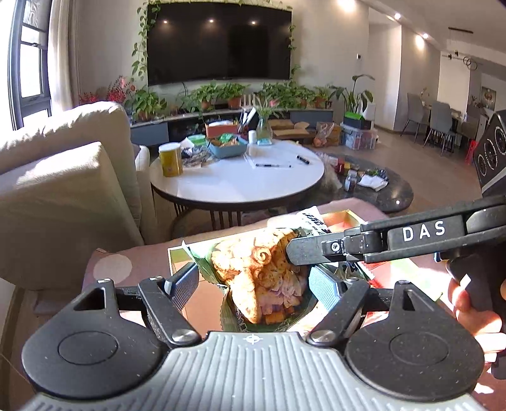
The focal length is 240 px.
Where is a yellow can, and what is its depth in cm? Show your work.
Position in the image: (170, 159)
Opposite edges: (169, 142), (172, 177)
Size in pixels = sqrt((172 - 169)^2 + (177 - 142)^2) = 35 px
Real size ≈ 13.1 cm
Distance = focal length * real size / size in pixels = 240 * 13.1 / 35 = 89.8 cm
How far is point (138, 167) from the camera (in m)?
0.716
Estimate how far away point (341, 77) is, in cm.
266.4
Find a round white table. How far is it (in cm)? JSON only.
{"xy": [237, 180], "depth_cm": 82.1}
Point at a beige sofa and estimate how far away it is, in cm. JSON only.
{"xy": [63, 190], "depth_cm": 29.8}
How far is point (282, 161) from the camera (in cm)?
97.3
